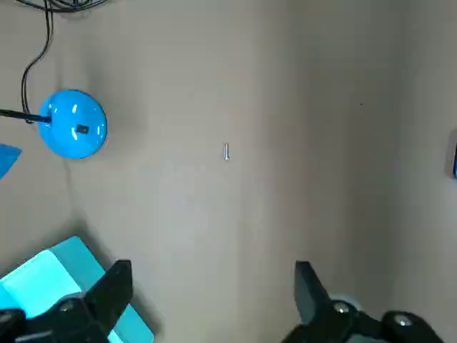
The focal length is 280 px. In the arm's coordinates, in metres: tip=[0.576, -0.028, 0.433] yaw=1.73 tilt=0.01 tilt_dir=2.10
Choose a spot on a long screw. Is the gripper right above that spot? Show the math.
Long screw: pixel (226, 151)
Going straight down, the gripper lands at: (228, 173)
Offset right in the image ≈ -0.003 m
Offset up in the image ≈ 0.047 m
Image right, in the arm's axes = (cos(yaw), sin(yaw)) = (cos(1.73), sin(1.73)) = (-0.159, 0.987)
Image up, in the arm's axes = (-sin(yaw), cos(yaw)) = (-0.987, -0.159)
Move = offset right * image right + offset up * image up = -0.003 * (-0.159, 0.987) + 0.047 * (-0.987, -0.159) = (-0.046, -0.010) m
Goal = tip + move = (0.576, -0.028) + (-0.046, -0.010) = (0.530, -0.038) m
Length of the move = sqrt((-0.046)^2 + (-0.010)^2) = 0.047 m
Lined up (within 0.02 m)? 0.047 >= 0.02, so no
